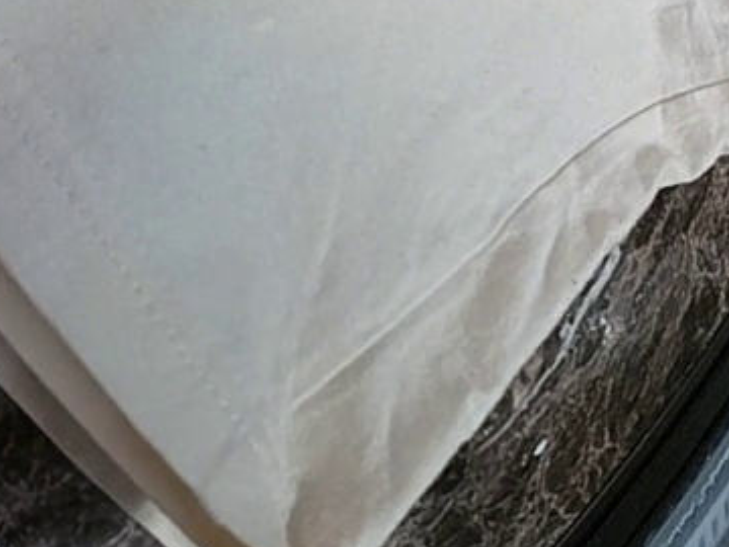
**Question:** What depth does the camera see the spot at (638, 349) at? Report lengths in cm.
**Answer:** 20 cm

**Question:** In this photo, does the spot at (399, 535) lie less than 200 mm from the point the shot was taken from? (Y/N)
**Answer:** Y

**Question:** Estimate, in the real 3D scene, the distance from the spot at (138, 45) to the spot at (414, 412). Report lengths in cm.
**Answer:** 9 cm

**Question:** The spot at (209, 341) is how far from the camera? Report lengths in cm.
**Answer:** 11 cm

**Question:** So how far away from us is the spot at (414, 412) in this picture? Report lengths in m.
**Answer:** 0.14 m

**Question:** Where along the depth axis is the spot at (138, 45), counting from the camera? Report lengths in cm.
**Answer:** 9 cm

